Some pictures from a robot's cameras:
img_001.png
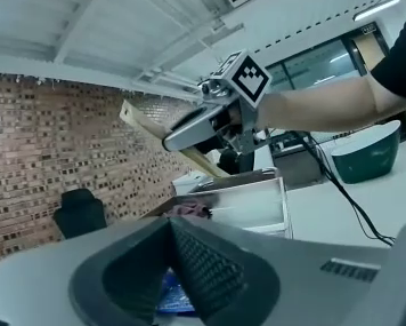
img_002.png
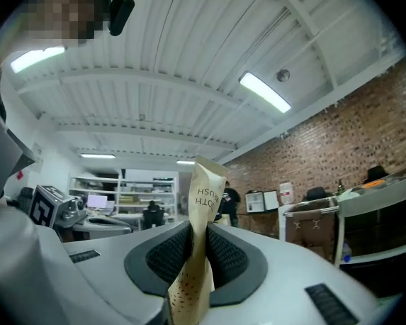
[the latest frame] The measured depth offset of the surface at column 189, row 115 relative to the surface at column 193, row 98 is two feet.
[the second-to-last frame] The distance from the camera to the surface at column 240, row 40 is twelve feet.
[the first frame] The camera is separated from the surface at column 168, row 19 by seven feet.
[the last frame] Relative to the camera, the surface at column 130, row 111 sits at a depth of eight feet.
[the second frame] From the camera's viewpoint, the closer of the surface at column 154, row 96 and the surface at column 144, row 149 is the surface at column 154, row 96.
